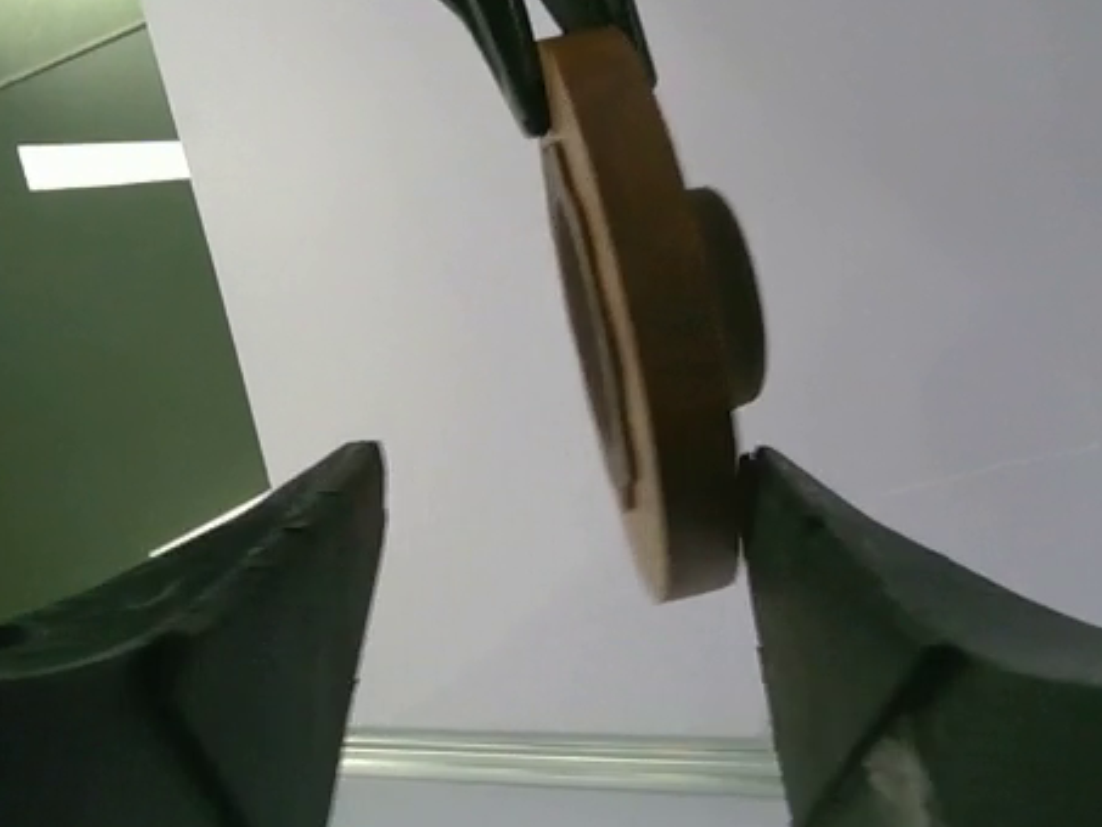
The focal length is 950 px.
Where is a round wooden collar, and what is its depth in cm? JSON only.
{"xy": [653, 254], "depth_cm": 12.4}
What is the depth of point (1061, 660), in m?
0.07
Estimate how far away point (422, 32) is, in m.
0.70
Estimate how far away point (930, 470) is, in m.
0.65
